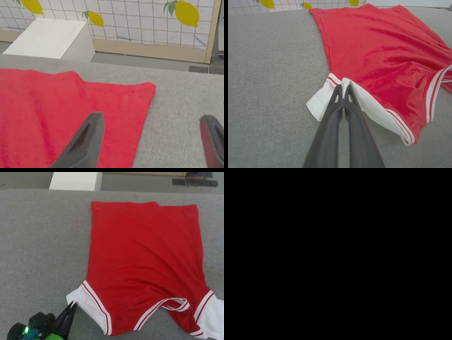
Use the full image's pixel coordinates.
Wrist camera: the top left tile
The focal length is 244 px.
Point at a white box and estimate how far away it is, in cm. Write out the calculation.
Pixel: (49, 39)
Edge pixels: (18, 36), (92, 41)
Span in pixels = √((92 - 18)² + (41 - 36)²) = 74 px
True span ≈ 26.9 cm
Distance = focal length × true span / span in pixels = 244 × 26.9 / 74 = 88.7 cm
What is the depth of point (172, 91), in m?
0.364
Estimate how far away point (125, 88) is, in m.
0.371
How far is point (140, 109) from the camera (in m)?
0.337
